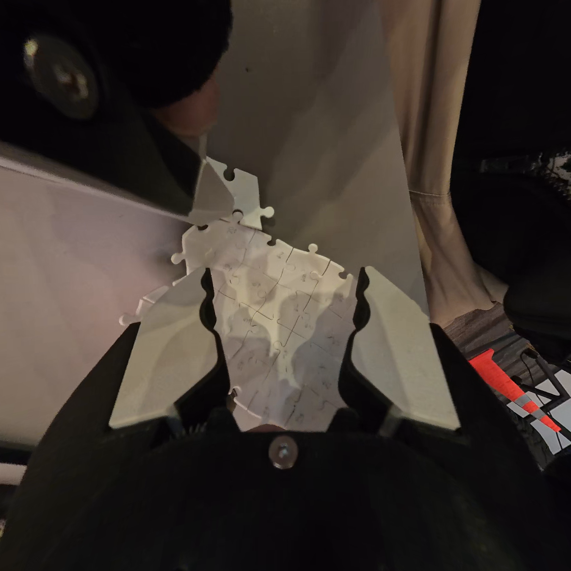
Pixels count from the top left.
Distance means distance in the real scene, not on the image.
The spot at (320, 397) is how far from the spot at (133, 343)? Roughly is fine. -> 0.10 m
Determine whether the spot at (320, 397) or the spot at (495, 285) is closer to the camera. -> the spot at (320, 397)
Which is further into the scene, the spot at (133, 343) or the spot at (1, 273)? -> the spot at (1, 273)
